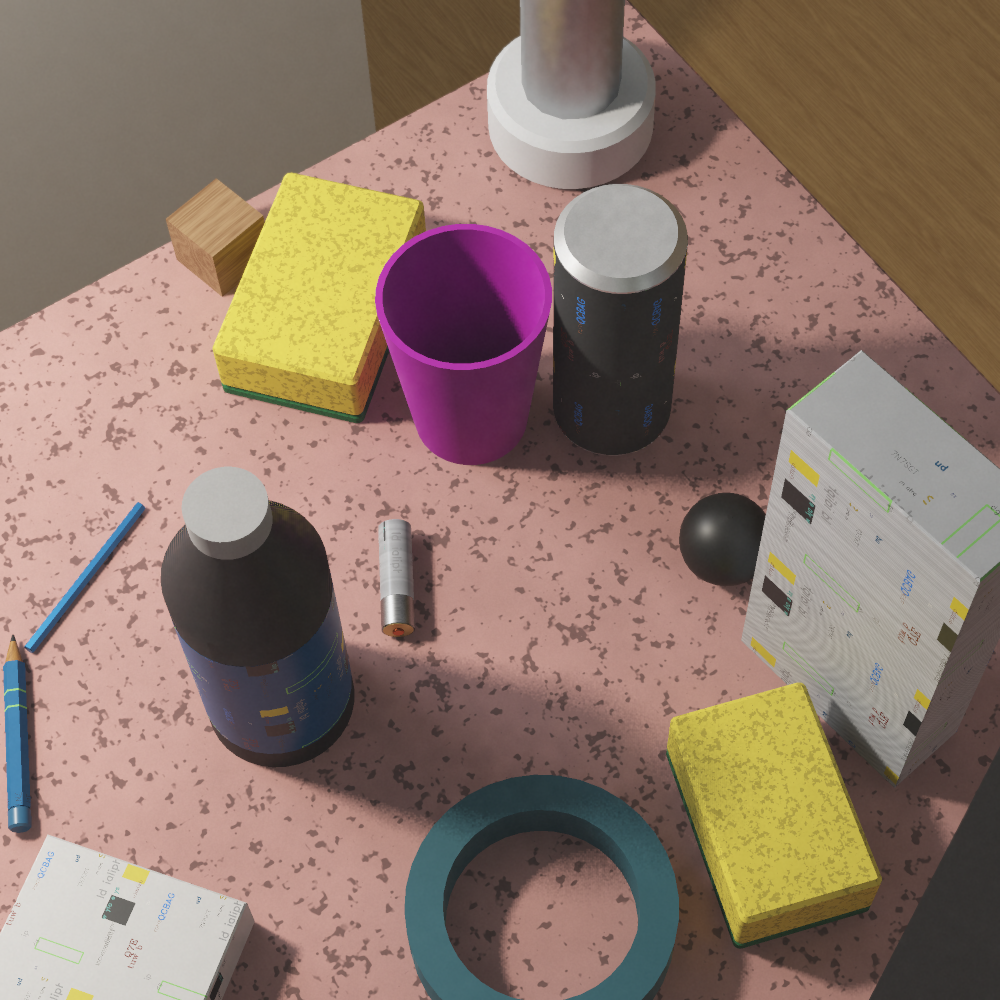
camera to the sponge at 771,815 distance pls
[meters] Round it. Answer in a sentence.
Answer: The sponge at 771,815 sits 0.78 m from the camera.
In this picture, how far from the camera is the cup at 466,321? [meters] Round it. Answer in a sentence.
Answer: In this image, the depth of the cup at 466,321 is roughly 0.89 m.
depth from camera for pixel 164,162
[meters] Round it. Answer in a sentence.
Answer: Pixel 164,162 is at a depth of 1.42 m.
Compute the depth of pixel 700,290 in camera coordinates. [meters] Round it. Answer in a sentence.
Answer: Pixel 700,290 has a depth from the camera of 0.94 m.
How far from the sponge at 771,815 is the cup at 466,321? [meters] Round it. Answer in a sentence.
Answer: The segment joining the cup at 466,321 and the sponge at 771,815 has a length of 0.26 m.
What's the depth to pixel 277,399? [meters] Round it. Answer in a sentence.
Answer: Pixel 277,399 lies at roughly 0.91 m from the camera.
